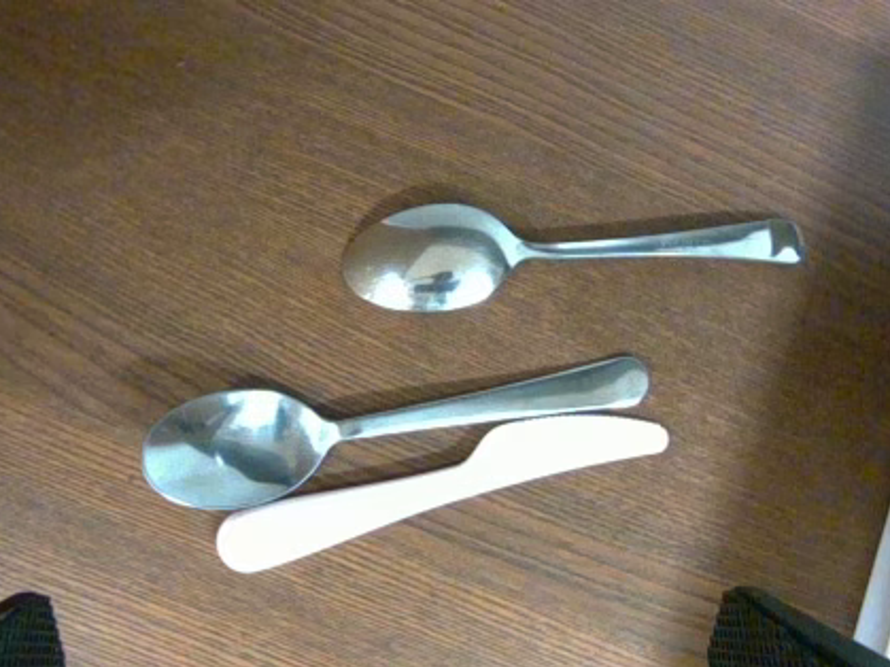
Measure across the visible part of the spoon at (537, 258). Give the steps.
Physical size: about 19.1 cm
Opposite edges: (345, 258), (801, 258)
Size in pixels = 801 - 345 = 456 px
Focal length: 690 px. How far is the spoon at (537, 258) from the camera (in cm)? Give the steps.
Depth = focal length * physical size / size in pixels = 690 * 19.1 / 456 = 28.9 cm
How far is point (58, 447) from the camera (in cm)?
25.3
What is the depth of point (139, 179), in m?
0.27
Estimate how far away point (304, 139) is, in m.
0.28
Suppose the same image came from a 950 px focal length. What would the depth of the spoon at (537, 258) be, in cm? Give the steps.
Depth = focal length * physical size / size in pixels = 950 * 19.1 / 456 = 39.8 cm
